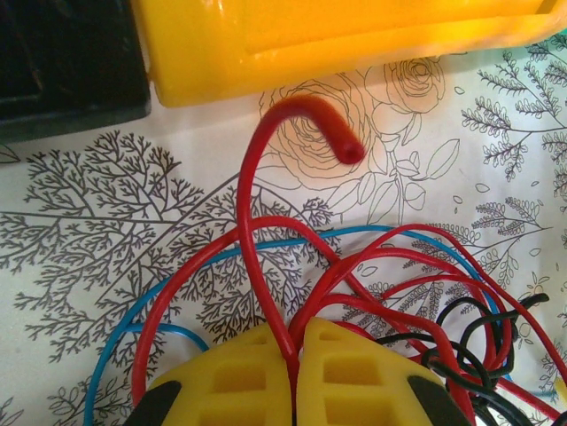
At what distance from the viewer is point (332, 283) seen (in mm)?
101

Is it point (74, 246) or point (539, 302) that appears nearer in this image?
point (74, 246)

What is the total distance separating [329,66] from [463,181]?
0.08m

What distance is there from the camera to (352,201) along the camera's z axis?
10.8 centimetres

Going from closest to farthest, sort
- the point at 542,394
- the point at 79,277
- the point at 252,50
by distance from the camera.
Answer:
the point at 252,50 → the point at 79,277 → the point at 542,394

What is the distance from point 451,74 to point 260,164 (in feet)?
0.27

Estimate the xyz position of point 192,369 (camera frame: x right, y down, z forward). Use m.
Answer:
(-0.019, 0.031, 0.068)

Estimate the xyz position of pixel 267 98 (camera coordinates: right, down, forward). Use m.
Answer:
(-0.006, -0.033, 0.100)

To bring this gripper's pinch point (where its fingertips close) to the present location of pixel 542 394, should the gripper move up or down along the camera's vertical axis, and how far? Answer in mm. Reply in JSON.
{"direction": "down", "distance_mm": 36}

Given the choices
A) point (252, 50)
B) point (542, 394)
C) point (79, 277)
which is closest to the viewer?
point (252, 50)

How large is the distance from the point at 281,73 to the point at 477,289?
0.342ft

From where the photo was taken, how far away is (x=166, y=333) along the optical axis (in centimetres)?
8.7

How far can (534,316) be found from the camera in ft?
0.44

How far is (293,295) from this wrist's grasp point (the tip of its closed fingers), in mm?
12

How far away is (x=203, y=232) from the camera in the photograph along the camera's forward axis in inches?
3.61

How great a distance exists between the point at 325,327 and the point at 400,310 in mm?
38

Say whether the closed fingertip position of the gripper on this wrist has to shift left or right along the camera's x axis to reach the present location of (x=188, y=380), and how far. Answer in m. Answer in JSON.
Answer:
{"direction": "left", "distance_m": 0.020}

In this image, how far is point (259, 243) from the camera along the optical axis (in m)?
0.10

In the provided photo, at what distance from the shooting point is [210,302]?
9.1 cm

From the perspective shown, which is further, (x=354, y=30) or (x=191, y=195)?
(x=191, y=195)

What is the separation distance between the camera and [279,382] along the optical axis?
6.4 centimetres

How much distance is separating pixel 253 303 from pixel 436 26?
0.272ft

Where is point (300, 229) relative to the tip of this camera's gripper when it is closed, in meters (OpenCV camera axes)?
(0.002, -0.030, 0.005)

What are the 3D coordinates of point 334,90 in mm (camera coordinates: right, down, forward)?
(15, -39, 108)

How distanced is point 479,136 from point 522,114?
26 millimetres

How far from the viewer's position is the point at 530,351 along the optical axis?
0.435 feet

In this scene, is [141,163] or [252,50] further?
[141,163]
